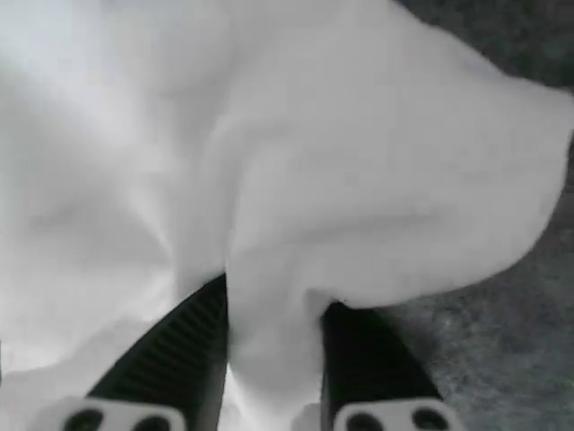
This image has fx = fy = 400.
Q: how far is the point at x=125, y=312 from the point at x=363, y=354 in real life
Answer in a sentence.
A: Measured in 3D, the distance from the point at x=363, y=354 to the point at x=125, y=312 is 11.1 cm.
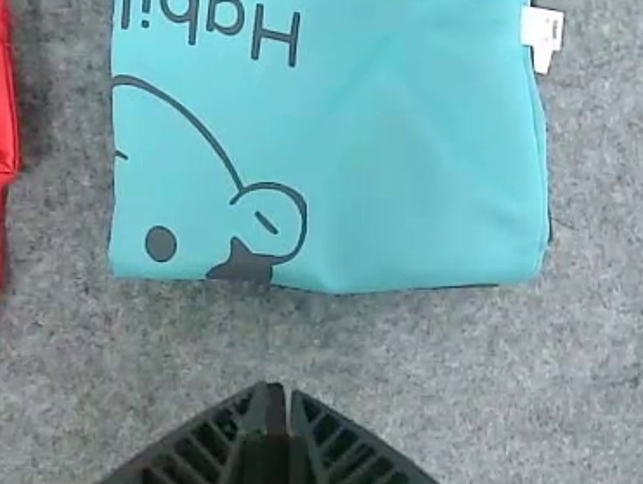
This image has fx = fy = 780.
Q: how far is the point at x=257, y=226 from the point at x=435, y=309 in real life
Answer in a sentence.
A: Measured in 3D, the distance from the point at x=435, y=309 to the point at x=257, y=226 is 9.2 cm.
